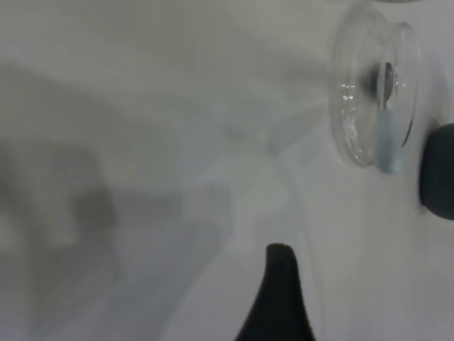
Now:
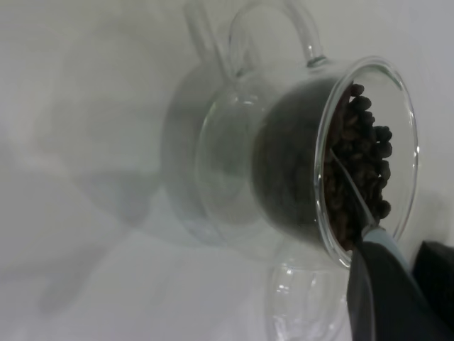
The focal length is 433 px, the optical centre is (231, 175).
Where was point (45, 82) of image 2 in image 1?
out of view
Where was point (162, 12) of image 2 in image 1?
out of view
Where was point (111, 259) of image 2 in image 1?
out of view
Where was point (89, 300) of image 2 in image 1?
out of view
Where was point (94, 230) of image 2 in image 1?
out of view
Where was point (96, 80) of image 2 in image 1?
out of view
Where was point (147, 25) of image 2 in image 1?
out of view
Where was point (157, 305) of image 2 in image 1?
[260, 10]
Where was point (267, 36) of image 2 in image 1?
out of view
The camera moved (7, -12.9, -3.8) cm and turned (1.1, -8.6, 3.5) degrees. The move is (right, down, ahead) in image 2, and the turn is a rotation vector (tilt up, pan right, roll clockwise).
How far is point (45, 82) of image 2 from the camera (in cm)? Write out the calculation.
Same point in image 1: out of view, so can't triangulate
Depth ≈ 17.0 cm
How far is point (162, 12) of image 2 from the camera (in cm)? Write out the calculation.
Same point in image 1: out of view, so can't triangulate
Depth ≈ 20.6 cm
